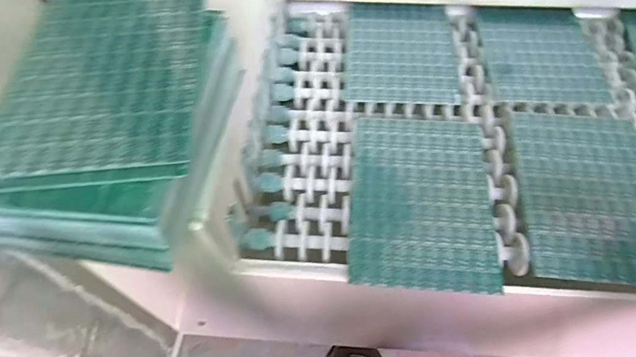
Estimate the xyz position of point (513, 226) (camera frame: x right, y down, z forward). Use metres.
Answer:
(0.198, 0.049, 0.412)

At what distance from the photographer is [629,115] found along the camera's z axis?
0.486 meters

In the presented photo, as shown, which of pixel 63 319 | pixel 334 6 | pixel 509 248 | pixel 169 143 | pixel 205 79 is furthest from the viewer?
pixel 63 319

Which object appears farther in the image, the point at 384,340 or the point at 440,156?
the point at 384,340

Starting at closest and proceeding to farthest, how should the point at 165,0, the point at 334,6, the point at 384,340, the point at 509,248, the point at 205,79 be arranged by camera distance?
the point at 205,79, the point at 165,0, the point at 509,248, the point at 334,6, the point at 384,340

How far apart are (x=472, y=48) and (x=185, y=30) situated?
0.391 meters

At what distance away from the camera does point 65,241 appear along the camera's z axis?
0.283 metres

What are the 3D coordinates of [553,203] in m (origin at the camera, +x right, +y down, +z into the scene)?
(0.240, 0.026, 0.415)

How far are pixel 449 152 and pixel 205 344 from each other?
1.053 m

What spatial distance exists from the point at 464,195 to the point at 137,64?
12.81 inches

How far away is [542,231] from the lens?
39.8cm

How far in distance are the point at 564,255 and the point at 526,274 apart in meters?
0.038

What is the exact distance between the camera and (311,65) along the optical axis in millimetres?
562

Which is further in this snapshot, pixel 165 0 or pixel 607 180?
pixel 607 180

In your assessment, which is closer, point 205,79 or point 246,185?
point 205,79

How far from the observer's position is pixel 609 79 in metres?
0.523

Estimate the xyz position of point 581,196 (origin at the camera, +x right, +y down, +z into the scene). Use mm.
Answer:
(270, 18, 417)

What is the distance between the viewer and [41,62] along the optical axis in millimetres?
324

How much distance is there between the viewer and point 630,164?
17.09 inches

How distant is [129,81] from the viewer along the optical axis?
1.021 ft

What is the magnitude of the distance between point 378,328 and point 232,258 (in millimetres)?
392

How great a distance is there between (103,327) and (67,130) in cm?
77.0

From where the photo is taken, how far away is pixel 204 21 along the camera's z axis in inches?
13.63
